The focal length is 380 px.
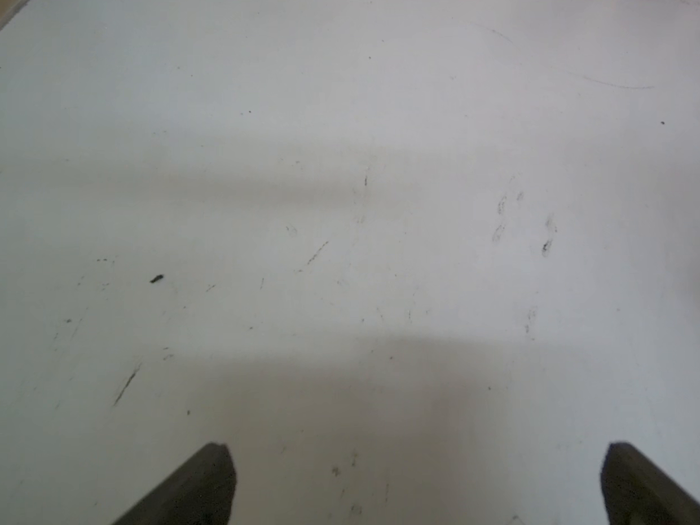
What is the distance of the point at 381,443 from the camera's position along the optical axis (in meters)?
0.141

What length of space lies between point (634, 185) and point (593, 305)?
84 millimetres

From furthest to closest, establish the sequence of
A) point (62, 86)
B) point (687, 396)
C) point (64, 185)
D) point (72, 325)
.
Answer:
point (62, 86)
point (64, 185)
point (72, 325)
point (687, 396)

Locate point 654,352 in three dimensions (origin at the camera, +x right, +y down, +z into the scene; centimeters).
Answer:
(13.4, 3.7, 14.5)

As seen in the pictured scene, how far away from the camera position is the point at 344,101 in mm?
230

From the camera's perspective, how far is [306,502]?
0.135 meters

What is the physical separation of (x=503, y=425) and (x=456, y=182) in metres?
0.115

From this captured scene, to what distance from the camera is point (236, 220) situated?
7.56 inches

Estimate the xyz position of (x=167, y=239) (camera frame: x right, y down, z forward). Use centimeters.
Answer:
(-7.9, -1.0, 18.9)

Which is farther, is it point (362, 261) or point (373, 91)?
point (373, 91)

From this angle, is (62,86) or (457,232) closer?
(457,232)

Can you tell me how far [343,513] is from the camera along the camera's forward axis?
13.2cm

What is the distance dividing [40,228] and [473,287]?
19.5 cm

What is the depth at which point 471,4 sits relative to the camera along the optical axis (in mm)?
279

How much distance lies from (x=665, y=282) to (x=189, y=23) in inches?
12.74

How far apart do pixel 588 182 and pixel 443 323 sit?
11.8cm

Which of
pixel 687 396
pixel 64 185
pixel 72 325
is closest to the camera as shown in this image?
pixel 687 396

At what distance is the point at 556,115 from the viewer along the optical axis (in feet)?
0.712

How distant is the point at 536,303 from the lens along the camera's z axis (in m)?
0.160

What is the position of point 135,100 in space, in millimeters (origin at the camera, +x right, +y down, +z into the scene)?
(-117, -86, 236)

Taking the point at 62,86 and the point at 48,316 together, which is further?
the point at 62,86

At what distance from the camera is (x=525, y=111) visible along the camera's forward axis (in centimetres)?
22.0

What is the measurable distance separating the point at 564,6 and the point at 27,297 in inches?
15.07
